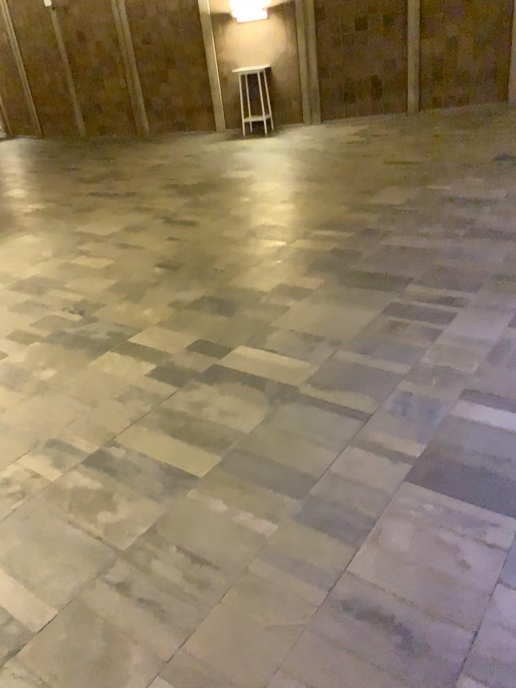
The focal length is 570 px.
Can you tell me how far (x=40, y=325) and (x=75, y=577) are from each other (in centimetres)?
248

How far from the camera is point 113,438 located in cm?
282

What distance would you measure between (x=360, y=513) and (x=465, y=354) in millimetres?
1307

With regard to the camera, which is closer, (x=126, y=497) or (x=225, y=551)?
(x=225, y=551)

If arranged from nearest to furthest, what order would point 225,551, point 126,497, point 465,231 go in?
point 225,551 → point 126,497 → point 465,231

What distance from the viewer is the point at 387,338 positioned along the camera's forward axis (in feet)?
11.1

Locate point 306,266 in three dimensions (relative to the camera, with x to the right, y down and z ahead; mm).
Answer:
(397, -564, 4574)

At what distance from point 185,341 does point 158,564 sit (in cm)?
177

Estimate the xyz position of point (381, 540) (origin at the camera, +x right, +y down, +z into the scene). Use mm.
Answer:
(452, 738, 2070)

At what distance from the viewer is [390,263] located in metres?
4.42

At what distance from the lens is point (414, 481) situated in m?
2.31

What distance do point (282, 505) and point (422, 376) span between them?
44.4 inches

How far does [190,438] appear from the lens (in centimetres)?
275

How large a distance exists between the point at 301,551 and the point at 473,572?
1.92 ft

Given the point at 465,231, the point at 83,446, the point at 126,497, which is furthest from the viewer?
the point at 465,231

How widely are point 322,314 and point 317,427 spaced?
4.02ft

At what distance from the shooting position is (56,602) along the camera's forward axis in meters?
1.99

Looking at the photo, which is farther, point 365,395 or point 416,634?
point 365,395

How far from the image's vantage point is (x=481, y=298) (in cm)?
369

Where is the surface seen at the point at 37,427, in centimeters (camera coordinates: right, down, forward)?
(-114, 47, 298)

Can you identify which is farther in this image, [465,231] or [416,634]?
[465,231]

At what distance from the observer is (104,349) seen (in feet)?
12.1

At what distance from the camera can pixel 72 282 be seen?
4.88 meters
